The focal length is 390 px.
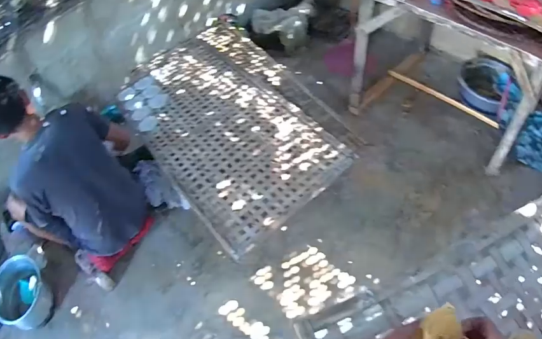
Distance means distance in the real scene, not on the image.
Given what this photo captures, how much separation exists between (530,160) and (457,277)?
1.447 metres

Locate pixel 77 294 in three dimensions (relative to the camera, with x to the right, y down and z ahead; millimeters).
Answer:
(-840, 494, 1446)

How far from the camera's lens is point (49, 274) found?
146.9cm

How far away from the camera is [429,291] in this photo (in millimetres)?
523

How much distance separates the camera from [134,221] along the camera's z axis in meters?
1.367

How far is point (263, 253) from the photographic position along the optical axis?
153.9 cm

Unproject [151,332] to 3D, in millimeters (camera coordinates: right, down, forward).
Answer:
(-485, 606, 1365)

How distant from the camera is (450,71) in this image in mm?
1908

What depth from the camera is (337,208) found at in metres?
1.632

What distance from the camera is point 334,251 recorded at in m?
1.502

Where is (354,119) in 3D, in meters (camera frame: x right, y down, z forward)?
(0.395, -0.244, 1.840)

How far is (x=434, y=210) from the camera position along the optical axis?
5.039ft

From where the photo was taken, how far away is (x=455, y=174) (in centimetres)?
160.9
